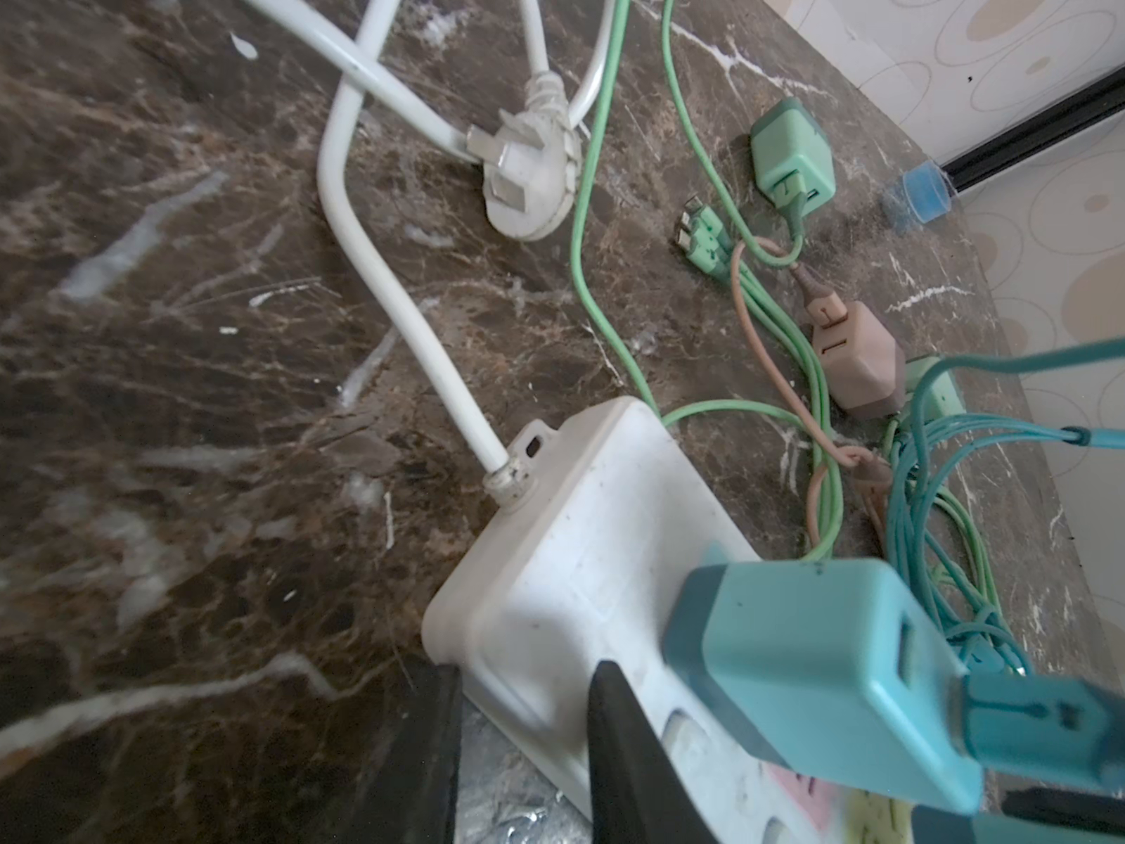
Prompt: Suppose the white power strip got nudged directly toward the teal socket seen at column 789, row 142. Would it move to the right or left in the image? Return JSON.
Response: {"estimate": "right"}

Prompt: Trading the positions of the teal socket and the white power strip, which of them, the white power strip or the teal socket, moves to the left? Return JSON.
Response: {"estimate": "the teal socket"}

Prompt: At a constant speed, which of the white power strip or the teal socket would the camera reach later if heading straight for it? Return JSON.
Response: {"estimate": "the teal socket"}

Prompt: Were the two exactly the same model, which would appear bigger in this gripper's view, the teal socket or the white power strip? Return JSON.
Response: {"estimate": "the white power strip"}

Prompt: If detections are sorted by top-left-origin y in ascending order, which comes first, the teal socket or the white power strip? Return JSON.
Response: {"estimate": "the teal socket"}

